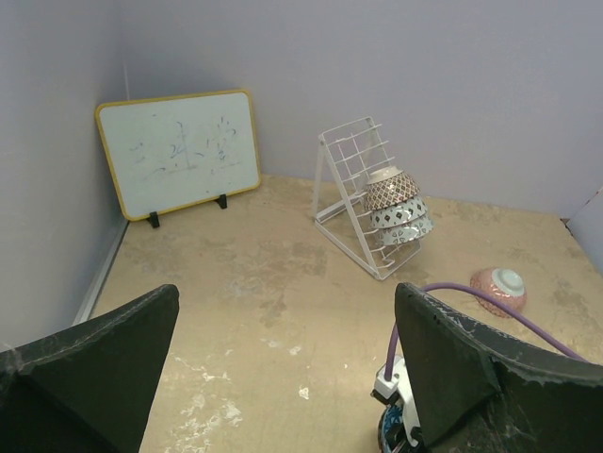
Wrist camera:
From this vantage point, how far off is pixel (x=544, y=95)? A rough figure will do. approx. 0.79 m
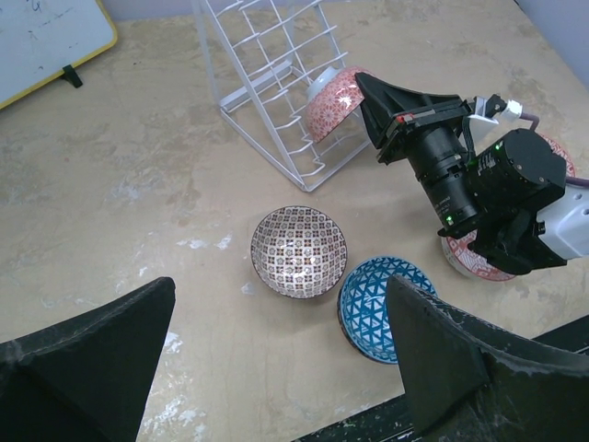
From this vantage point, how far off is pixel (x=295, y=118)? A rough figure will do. approx. 0.57 m
